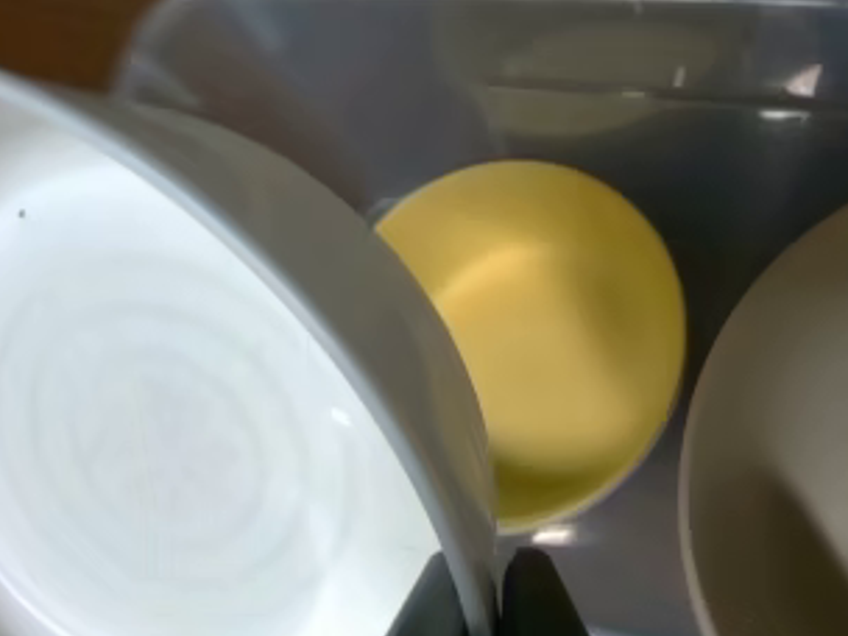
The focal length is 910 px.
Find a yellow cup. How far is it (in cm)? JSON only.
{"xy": [534, 255], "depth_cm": 30.4}
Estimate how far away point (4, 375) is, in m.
0.14
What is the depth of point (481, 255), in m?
0.31
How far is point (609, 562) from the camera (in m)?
0.30
